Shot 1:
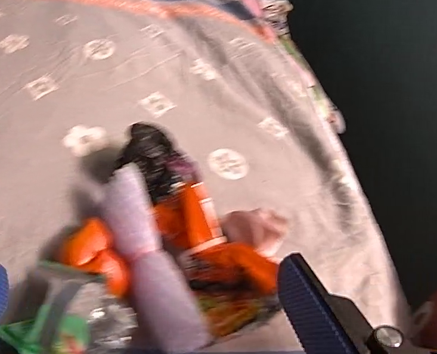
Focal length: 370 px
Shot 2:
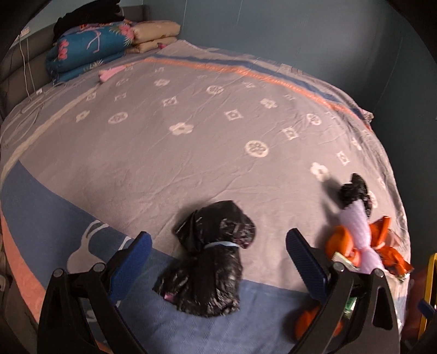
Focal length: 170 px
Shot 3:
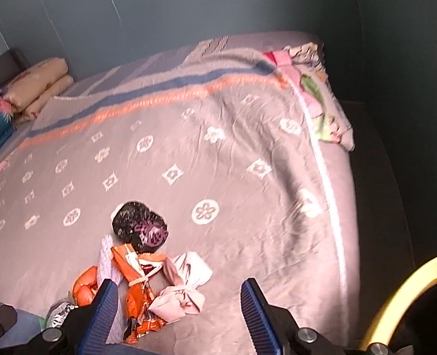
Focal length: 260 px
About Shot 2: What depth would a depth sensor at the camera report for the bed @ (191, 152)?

About 26.9 centimeters

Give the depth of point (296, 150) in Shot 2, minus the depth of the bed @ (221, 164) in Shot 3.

-16.2 centimeters

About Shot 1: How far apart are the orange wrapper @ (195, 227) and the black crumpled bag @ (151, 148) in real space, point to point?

About 8.9 centimeters

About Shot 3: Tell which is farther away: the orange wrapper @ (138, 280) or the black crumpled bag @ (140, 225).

The black crumpled bag

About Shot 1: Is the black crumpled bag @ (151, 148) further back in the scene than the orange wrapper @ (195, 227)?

Yes

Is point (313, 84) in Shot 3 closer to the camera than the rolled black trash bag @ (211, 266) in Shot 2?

No

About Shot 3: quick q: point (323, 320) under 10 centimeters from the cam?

No

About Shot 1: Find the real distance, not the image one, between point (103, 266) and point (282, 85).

About 41.4 centimeters

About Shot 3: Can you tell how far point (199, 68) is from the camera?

About 80.3 centimeters

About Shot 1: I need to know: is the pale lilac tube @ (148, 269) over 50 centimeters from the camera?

No

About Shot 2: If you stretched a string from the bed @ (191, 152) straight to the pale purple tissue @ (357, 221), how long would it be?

About 28.3 centimeters

